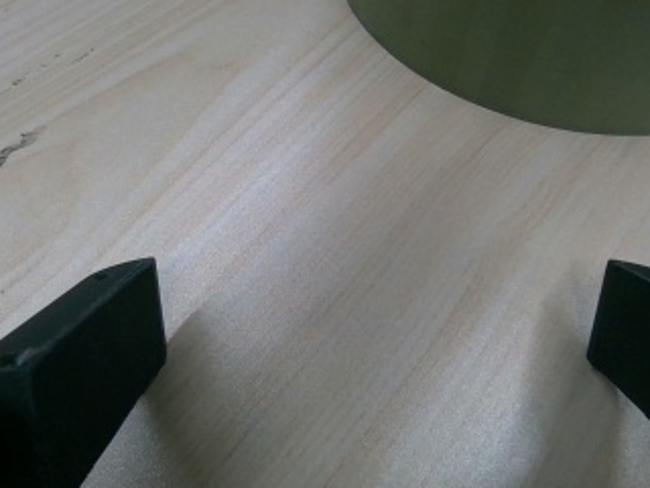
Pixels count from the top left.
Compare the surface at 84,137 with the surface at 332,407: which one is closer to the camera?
the surface at 332,407

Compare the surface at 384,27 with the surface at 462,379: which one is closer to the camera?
the surface at 462,379

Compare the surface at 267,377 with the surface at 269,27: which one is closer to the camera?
the surface at 267,377

